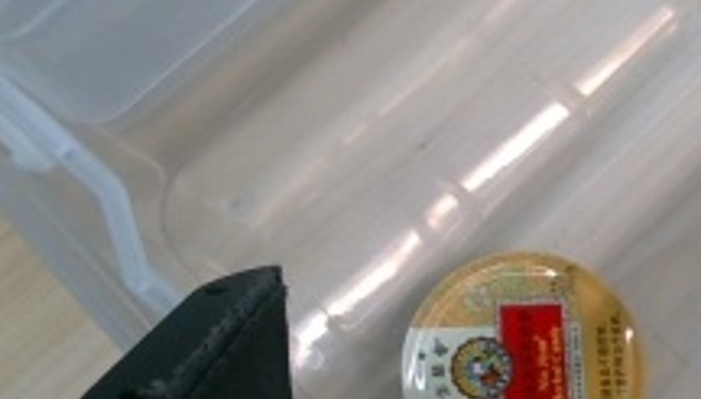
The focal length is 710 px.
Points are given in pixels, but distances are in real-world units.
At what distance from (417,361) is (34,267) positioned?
145mm

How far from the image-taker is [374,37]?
27.3 centimetres

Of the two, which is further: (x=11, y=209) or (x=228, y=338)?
(x=11, y=209)

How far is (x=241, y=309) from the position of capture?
0.287ft

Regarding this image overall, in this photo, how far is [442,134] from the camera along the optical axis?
9.94 inches

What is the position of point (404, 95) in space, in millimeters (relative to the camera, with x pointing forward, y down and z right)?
(261, -37, 21)

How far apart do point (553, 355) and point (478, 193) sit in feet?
0.229

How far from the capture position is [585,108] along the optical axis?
24.5cm

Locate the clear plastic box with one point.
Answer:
(699, 72)

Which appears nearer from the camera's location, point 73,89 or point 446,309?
point 446,309

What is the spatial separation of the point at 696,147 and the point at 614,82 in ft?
0.123

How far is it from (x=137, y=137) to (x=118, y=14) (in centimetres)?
5.5

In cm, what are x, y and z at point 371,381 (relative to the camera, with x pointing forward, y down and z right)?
(22.5, 5.8, 0.7)

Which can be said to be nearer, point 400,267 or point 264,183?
point 400,267

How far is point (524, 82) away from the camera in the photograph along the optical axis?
25.4cm

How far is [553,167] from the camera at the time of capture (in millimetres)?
240

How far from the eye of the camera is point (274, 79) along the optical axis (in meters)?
0.275

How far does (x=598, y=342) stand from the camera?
189 millimetres

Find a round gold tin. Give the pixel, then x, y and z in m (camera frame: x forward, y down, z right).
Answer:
[520,371], at (0.191, 0.048, 0.048)
